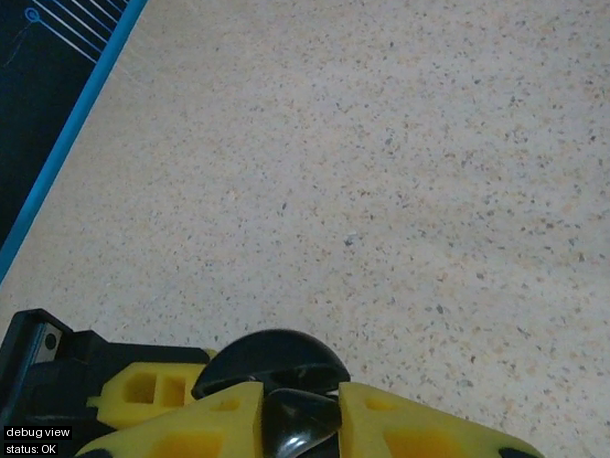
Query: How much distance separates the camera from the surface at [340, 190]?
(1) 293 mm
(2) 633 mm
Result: 1
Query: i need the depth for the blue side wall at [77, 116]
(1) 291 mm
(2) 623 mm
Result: 2
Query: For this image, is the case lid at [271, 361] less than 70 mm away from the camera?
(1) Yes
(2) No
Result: 2
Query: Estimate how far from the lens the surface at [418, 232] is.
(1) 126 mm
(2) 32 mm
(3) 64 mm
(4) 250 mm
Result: 4
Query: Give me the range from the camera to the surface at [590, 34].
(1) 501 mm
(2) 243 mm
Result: 2
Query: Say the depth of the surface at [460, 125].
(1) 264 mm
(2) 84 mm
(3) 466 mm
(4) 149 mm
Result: 1
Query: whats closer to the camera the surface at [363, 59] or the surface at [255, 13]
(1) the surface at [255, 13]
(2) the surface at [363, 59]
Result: 2
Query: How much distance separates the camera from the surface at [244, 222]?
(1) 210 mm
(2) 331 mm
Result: 2
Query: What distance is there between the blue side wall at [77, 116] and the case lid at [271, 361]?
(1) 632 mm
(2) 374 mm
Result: 1
